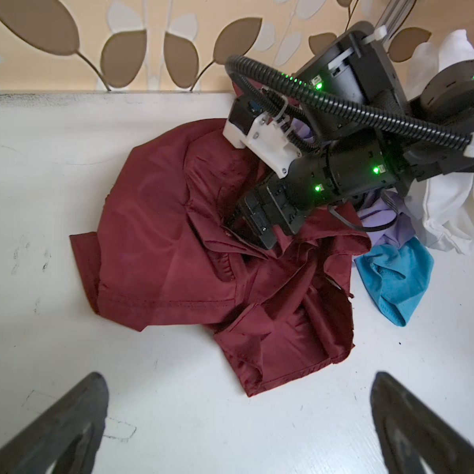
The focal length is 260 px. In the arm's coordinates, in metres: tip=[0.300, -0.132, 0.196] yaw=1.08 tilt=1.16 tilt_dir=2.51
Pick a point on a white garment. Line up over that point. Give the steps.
White garment: at (448, 201)
Where the gripper would land: (174, 433)
Gap right in the picture: about 0.291 m
Gap up in the picture: about 0.218 m
Picture right, in the arm's axes = (cos(yaw), sin(yaw)) = (cos(1.08), sin(1.08)) = (0.471, 0.882)
Picture up, in the arm's axes = (-sin(yaw), cos(yaw)) = (-0.882, 0.471)
Move = gap right * picture right + gap up * picture up = 0.291 * (0.471, 0.882) + 0.218 * (-0.882, 0.471) = (-0.055, 0.359) m
Goal = tip + move = (0.300, -0.132) + (-0.055, 0.359) = (0.245, 0.227) m
Distance to move = sqrt((-0.055)^2 + 0.359^2) = 0.363 m
Lined up to begin with (within 0.02 m)? 0.363 >= 0.02, so no
